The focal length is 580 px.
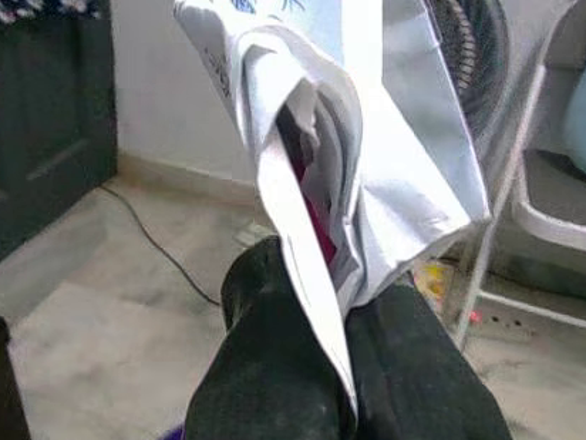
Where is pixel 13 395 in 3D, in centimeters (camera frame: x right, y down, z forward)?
(-30.6, 19.2, 61.6)

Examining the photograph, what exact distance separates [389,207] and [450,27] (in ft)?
2.003

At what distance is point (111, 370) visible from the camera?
1027mm

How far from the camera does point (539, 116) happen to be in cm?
118.6

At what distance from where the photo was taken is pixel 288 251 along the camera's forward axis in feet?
0.205

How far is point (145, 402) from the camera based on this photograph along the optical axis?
98.1 centimetres

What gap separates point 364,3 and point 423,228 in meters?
0.040

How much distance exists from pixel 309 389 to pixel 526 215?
984mm

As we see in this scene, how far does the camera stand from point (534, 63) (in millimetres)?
1207

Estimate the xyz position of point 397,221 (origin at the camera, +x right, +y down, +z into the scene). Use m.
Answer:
(0.012, 0.000, 0.070)

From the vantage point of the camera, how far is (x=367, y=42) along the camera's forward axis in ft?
0.283

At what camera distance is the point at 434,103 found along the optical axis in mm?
91

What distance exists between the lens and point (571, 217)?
3.109ft

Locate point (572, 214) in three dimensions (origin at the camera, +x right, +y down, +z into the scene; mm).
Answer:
(456, -8, 958)

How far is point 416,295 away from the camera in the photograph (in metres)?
0.074
